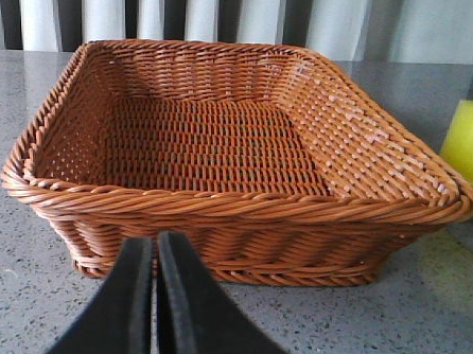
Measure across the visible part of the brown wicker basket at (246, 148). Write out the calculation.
Actual span ≈ 24.1 cm
Edges: (12, 152), (458, 173)
Span in pixels = √((458 - 12)² + (173 - 152)²) = 446 px
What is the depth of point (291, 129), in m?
0.487
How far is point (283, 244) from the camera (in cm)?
26.9
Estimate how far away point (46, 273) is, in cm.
29.9
